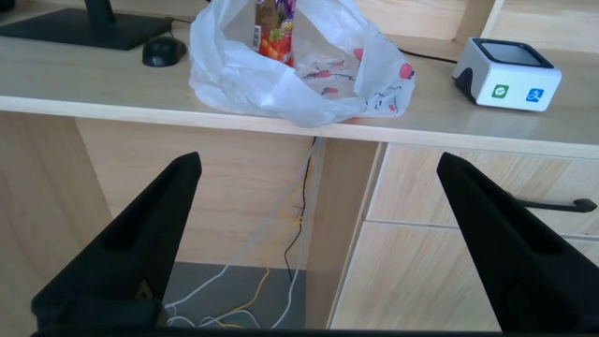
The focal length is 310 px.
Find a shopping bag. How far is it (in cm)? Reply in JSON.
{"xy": [280, 76], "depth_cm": 25.6}
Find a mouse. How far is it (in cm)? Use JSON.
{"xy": [165, 51], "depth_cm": 45.9}
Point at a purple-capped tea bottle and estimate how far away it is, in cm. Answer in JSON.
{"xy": [271, 22], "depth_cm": 40.6}
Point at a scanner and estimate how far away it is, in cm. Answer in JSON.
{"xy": [510, 76], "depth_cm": 40.1}
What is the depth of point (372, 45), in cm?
42.4
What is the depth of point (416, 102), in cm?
42.1
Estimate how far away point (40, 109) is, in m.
0.355
